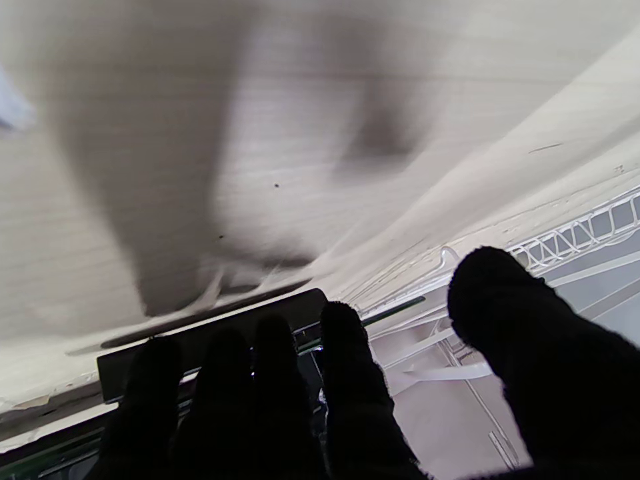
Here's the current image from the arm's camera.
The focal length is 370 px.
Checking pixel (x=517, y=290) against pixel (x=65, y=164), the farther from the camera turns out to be pixel (x=517, y=290).
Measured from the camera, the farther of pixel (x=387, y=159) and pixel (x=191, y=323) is pixel (x=191, y=323).
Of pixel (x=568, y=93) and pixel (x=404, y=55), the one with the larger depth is pixel (x=568, y=93).
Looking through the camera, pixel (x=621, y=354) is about 6cm away.
